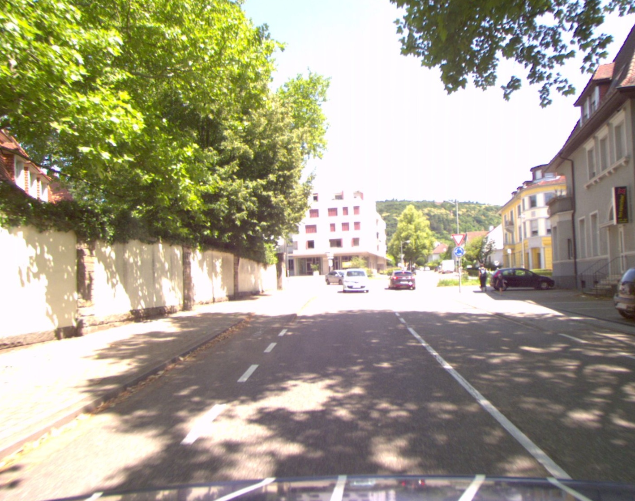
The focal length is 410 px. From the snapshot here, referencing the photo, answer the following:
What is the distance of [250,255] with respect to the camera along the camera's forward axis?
22.6 meters

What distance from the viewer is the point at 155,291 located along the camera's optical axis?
13143mm

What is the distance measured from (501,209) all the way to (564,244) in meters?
42.4

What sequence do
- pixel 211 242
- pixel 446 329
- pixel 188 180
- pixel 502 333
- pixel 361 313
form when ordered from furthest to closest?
pixel 211 242
pixel 361 313
pixel 188 180
pixel 446 329
pixel 502 333

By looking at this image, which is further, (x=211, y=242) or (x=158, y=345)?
(x=211, y=242)

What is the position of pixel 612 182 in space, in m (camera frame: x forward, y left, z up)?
(18.21, -13.70, 3.11)

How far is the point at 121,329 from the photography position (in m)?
11.3

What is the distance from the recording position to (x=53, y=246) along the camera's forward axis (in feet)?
30.1

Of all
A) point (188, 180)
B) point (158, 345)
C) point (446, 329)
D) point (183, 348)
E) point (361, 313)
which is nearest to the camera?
point (183, 348)

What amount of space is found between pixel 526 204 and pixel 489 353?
4873 cm

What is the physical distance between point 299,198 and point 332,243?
59644 millimetres

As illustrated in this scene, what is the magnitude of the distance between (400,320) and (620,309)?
605cm

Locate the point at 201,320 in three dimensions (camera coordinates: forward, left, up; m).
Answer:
(13.28, 3.69, -2.26)

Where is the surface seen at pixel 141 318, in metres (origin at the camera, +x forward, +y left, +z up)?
(12.14, 5.10, -2.02)

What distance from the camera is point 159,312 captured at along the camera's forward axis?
13.2m

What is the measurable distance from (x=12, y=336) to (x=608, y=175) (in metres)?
22.4

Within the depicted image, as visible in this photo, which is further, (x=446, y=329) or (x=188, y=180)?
(x=188, y=180)

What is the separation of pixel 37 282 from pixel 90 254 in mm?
1655

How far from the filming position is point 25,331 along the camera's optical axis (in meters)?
8.33

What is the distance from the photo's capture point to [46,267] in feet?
29.4

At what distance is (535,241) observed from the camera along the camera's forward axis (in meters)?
48.5

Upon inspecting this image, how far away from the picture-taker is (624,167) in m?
16.9
